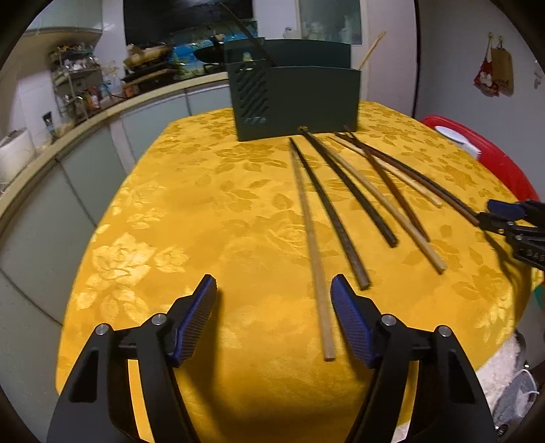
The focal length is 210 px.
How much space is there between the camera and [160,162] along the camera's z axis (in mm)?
291

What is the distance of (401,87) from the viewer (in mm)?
683

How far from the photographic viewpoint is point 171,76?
82.9 cm

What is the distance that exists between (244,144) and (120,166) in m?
0.991

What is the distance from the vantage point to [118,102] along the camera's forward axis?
0.868m

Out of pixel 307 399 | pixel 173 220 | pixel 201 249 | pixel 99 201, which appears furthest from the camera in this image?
pixel 99 201

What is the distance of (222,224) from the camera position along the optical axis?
175 mm

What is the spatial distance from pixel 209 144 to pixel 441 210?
0.339 m

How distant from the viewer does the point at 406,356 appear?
50 millimetres

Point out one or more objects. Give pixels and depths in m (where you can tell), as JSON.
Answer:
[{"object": "pale wooden chopstick", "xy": [317, 259], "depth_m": 0.142}, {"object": "yellow flowered tablecloth", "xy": [204, 211], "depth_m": 0.189}, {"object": "dark green utensil holder", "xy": [296, 99], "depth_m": 0.273}, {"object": "cluttered kitchen counter", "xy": [85, 123]}]

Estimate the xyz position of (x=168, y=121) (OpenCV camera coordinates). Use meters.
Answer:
(-0.503, -0.511, 0.842)

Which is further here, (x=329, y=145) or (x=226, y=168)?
(x=329, y=145)

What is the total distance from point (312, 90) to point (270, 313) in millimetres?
302

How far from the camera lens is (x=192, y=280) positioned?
0.136 metres

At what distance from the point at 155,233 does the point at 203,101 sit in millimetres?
910

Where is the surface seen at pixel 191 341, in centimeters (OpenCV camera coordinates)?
(-3.3, 4.7, 7.3)

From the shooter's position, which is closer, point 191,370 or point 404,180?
point 191,370

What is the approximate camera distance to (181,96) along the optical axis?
77.8 centimetres
